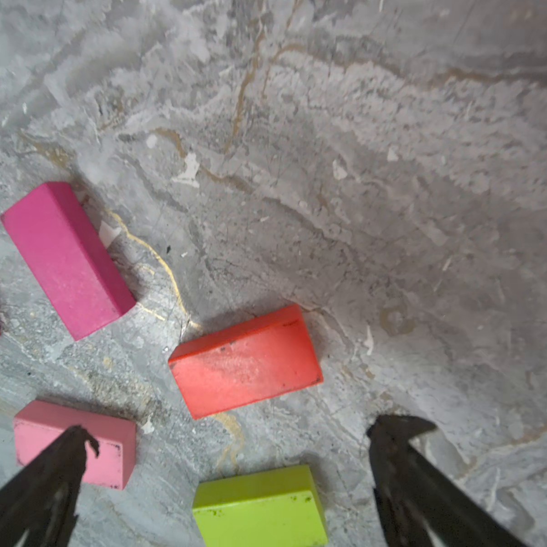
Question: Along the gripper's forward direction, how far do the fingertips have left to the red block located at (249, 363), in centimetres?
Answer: 3.5 centimetres.

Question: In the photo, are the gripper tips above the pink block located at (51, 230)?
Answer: No.

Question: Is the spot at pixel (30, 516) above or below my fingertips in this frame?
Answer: Below.

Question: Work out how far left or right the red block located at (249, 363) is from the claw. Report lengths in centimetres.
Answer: Right: 0.7 centimetres.

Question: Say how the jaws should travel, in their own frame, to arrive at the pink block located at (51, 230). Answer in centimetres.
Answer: Left: 7.4 centimetres; up: 4.5 centimetres; forward: 5.5 centimetres.

